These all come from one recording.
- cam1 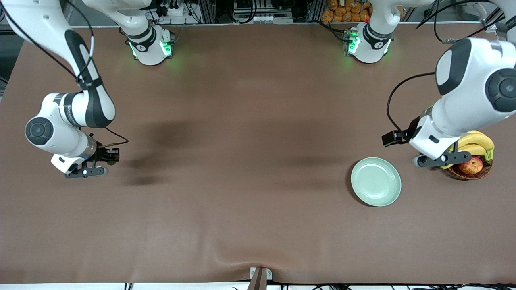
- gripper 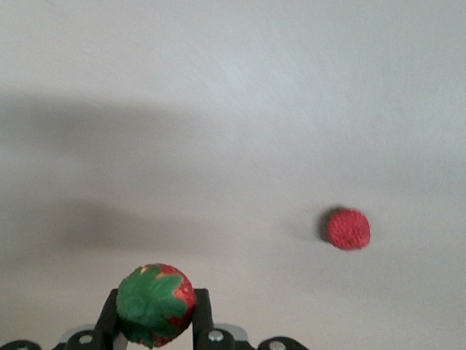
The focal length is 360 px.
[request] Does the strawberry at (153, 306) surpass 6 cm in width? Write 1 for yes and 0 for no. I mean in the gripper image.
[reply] 0
